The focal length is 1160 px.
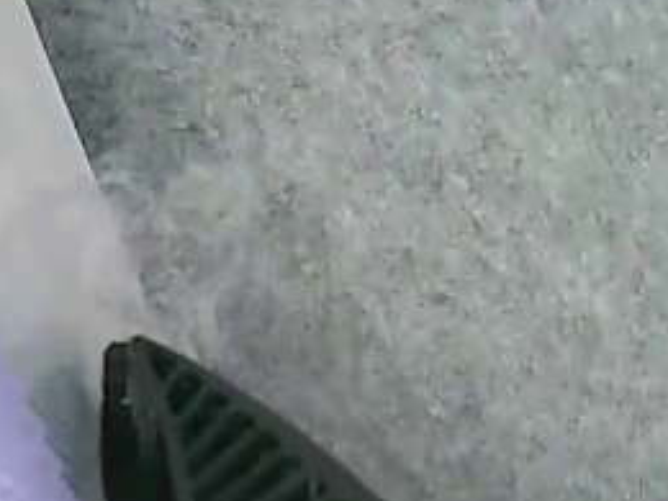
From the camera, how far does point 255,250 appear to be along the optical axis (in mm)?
300

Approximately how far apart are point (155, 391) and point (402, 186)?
0.661 feet

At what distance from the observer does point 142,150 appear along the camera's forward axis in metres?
0.296

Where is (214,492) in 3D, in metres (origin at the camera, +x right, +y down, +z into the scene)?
(-0.011, 0.022, 0.107)

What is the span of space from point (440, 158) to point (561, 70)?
0.051 meters

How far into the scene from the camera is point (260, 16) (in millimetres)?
319

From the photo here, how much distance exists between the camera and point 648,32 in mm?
362

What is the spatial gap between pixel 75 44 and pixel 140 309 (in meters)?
0.074

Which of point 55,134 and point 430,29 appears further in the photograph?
point 430,29

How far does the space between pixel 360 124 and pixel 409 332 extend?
5.8 cm

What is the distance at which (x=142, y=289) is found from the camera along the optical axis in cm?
28.6

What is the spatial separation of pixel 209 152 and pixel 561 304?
0.104 m

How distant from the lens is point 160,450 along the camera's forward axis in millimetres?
118

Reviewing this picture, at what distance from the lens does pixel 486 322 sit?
0.317 m

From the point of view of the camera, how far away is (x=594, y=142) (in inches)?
13.53

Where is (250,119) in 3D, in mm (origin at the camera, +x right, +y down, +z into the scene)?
(-22, -35, 309)

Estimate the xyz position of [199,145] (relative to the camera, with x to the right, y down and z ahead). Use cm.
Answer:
(-3.5, -2.8, 30.2)

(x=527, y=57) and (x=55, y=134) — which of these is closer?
(x=55, y=134)

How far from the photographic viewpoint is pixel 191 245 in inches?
11.57

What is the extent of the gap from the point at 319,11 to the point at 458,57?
0.140ft
